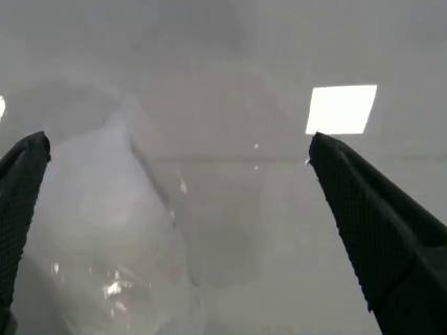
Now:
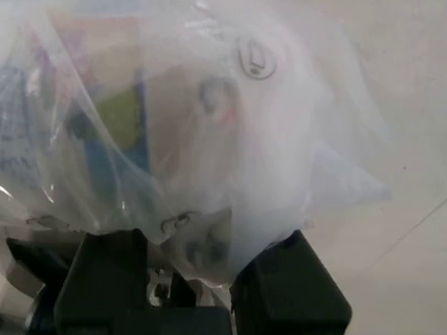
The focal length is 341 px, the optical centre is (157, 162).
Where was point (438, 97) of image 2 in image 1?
out of view
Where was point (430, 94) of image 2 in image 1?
out of view
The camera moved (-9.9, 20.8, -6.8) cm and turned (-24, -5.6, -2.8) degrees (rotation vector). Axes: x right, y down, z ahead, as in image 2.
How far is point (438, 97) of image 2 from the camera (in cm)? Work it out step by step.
Same point in image 1: out of view, so can't triangulate
Depth ≈ 40.6 cm
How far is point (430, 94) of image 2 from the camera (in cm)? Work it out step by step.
Same point in image 1: out of view, so can't triangulate
Depth ≈ 40.6 cm
